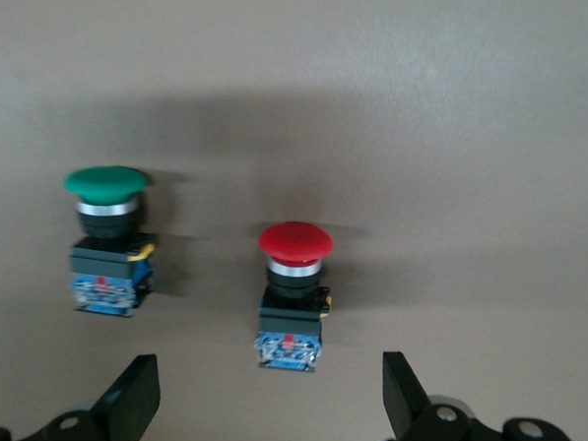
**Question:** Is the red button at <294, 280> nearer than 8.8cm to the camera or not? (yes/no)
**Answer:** no

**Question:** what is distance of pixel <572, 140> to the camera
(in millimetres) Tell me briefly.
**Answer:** Seen from the camera, pixel <572, 140> lies at a depth of 200mm.

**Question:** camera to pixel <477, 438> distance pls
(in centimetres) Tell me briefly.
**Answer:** Pixel <477, 438> appears at a camera distance of 9.9cm.

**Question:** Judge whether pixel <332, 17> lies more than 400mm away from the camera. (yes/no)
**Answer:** no

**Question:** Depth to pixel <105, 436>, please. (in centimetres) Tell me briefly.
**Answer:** Measured from the camera, pixel <105, 436> is 10.9cm away.

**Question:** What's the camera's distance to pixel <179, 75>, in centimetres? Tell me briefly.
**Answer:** The distance from the camera to pixel <179, 75> is 20.3cm.

